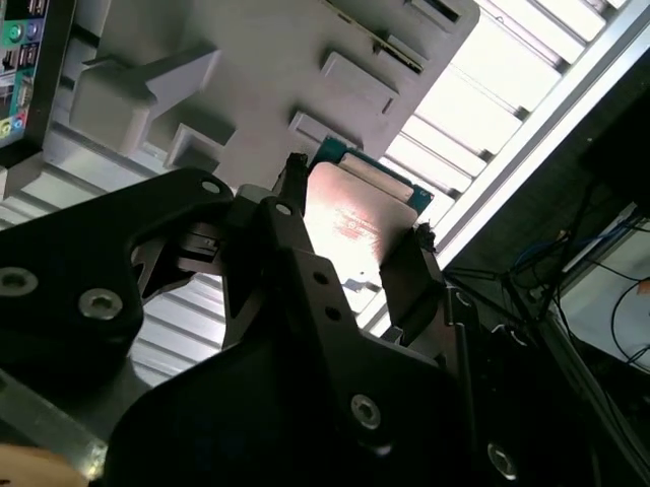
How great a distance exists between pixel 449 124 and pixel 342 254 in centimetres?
20.8

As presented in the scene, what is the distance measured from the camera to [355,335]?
0.249ft

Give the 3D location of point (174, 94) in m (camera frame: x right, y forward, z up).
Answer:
(-0.087, 0.234, 0.086)

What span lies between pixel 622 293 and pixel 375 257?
1.46 m

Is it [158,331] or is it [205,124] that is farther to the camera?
[158,331]

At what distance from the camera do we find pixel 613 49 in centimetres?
28.1

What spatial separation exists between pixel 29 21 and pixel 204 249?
260 millimetres

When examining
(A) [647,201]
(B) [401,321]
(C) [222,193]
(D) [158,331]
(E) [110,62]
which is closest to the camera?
(C) [222,193]

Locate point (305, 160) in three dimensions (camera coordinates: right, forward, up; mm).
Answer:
(-6, 143, 29)

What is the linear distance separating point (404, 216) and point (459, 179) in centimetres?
21.5

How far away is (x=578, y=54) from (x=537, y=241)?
1181 mm

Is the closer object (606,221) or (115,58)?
(115,58)

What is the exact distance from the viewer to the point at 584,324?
1.34 m

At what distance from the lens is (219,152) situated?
323 millimetres

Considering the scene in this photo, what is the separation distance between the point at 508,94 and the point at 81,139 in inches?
13.36

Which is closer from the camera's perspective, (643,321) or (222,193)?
(222,193)

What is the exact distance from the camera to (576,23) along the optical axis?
10.75 inches

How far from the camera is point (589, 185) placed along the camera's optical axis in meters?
1.21

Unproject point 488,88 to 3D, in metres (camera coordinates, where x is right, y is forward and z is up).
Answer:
(0.122, 0.297, 0.114)

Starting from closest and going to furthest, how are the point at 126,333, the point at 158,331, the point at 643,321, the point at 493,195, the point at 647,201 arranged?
the point at 126,333, the point at 493,195, the point at 158,331, the point at 647,201, the point at 643,321

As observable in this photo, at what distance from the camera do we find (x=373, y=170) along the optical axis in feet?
0.45

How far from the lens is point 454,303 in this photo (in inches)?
4.48

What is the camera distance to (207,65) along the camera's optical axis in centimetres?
28.0
